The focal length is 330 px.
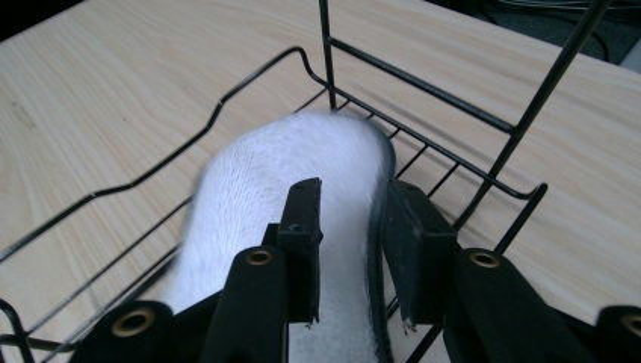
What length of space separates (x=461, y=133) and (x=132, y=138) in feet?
0.767

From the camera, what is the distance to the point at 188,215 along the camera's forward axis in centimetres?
20.2

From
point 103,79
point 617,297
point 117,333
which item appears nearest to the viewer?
point 117,333

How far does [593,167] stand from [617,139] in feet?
0.090

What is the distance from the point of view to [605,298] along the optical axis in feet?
0.490

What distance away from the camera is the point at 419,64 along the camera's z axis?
0.249m

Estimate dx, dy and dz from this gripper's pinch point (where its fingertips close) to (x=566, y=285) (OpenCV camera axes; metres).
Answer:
(0.108, 0.040, 0.042)

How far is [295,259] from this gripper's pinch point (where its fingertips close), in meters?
0.042

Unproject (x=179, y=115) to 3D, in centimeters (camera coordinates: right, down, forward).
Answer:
(-10.8, -5.1, 25.2)

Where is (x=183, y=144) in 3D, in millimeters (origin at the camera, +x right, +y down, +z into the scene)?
(-97, -27, 235)

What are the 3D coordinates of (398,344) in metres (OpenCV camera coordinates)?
(0.036, 0.074, 0.150)

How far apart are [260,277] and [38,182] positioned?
0.253 metres

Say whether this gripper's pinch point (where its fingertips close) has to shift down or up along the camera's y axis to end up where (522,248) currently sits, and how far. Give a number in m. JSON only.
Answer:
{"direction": "down", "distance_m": 0.026}

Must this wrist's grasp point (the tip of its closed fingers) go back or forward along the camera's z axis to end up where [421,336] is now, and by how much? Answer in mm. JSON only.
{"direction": "forward", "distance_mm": 37}

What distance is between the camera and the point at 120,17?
34.6 centimetres

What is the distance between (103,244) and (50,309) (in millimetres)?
41

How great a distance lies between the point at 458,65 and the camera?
243 mm

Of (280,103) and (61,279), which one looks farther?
(280,103)

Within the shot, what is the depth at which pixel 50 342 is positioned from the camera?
17.0 centimetres

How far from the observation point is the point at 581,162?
18.8 cm

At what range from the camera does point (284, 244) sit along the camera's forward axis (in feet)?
0.240

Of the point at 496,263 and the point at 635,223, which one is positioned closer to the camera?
the point at 496,263

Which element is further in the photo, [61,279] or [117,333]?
[61,279]

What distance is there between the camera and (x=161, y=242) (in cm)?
19.4

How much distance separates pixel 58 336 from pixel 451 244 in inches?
8.08

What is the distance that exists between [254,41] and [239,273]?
27.2cm

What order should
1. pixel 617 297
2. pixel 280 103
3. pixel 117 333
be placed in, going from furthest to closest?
pixel 280 103 → pixel 617 297 → pixel 117 333
